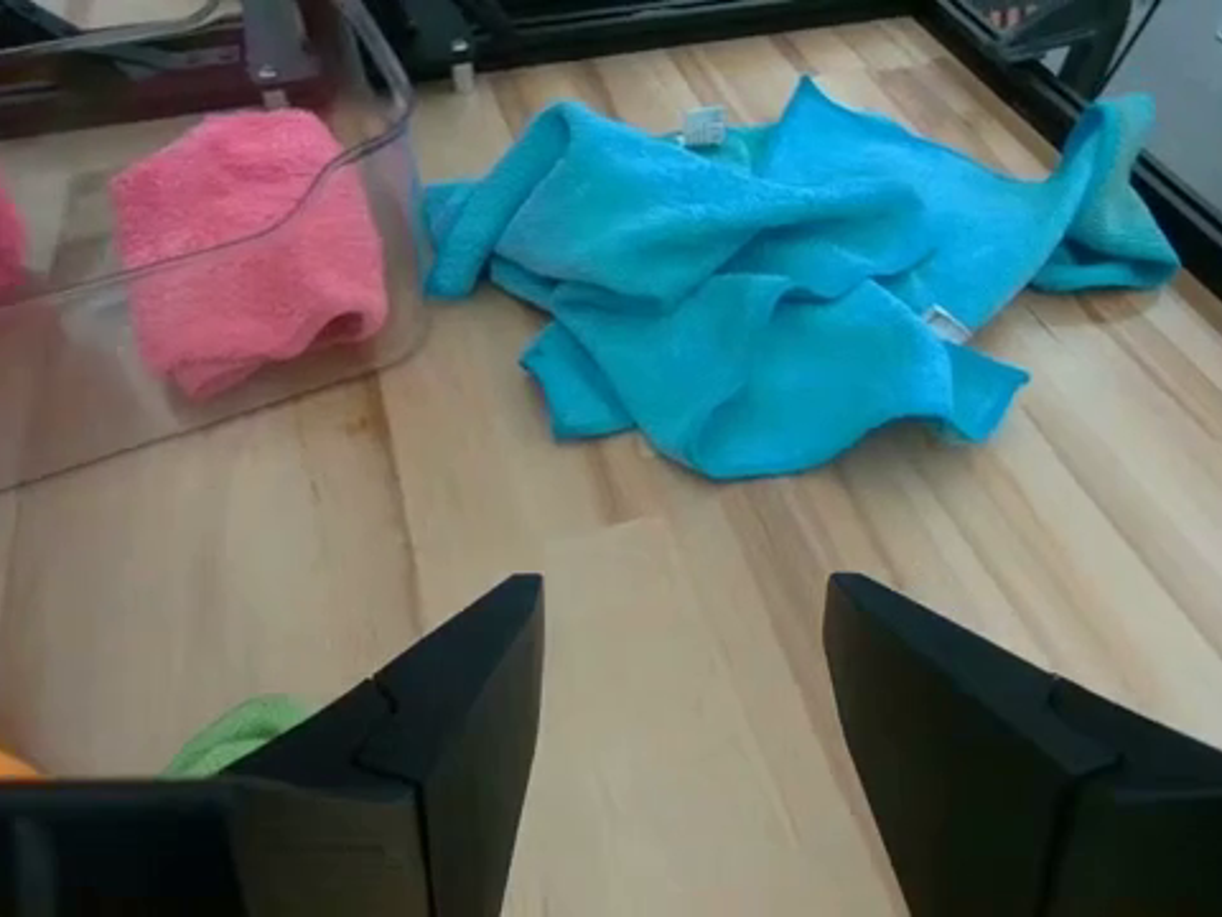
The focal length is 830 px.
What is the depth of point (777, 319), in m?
0.328
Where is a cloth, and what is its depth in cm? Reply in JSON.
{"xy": [255, 714], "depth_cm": 22.6}
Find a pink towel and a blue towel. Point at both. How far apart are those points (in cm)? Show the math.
Pink towel: at (278, 296), depth ~ 31.2 cm
Blue towel: at (742, 266), depth ~ 33.4 cm
Offset across the image ~ 17.9 cm
Depth offset = 33.4 - 31.2 = 2.2 cm
Straight-line distance = sqrt(offset across the image**2 + depth offset**2) = sqrt(17.9**2 + 2.2**2) = 18.0 cm
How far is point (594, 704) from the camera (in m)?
0.264
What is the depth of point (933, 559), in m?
0.300
